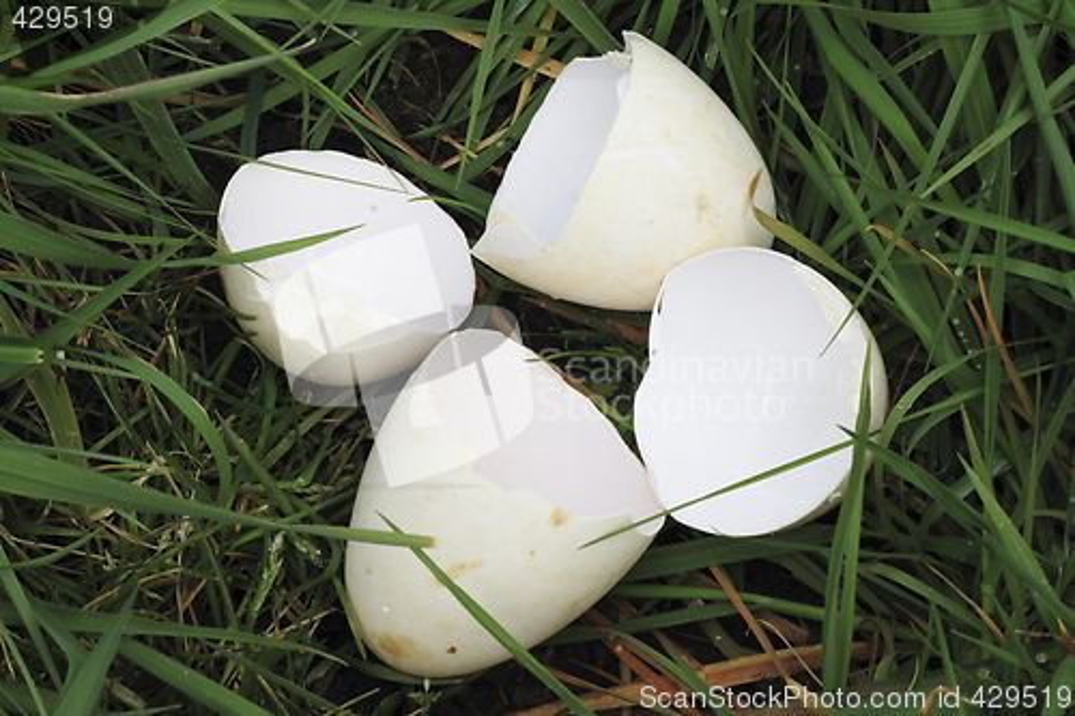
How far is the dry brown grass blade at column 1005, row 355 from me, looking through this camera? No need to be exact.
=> 0.21 m
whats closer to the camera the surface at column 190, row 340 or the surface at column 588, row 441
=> the surface at column 588, row 441
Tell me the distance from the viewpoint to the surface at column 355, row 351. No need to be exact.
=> 0.23 m
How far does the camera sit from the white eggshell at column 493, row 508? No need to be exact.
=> 0.21 m
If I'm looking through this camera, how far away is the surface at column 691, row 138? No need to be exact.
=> 0.21 m
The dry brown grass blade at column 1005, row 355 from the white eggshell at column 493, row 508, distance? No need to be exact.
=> 0.10 m
